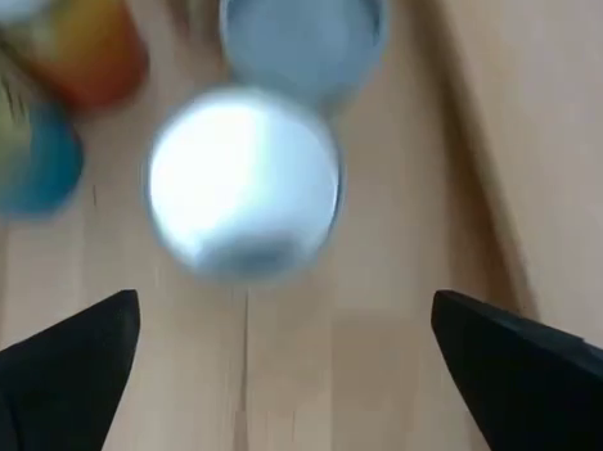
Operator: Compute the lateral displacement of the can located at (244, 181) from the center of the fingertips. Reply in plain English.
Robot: The arm's lateral step to align the jaws with the can located at (244, 181) is 1.3 cm left.
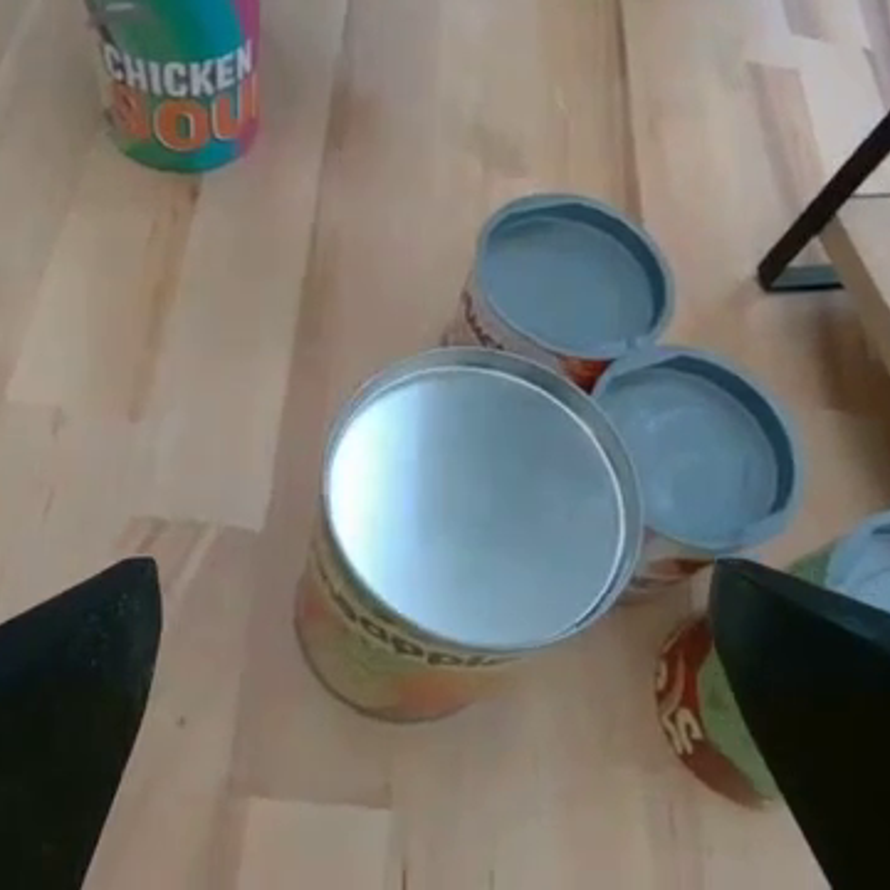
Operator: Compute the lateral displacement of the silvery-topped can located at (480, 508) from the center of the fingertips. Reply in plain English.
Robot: The arm's lateral step to align the jaws with the silvery-topped can located at (480, 508) is 1.2 cm right.
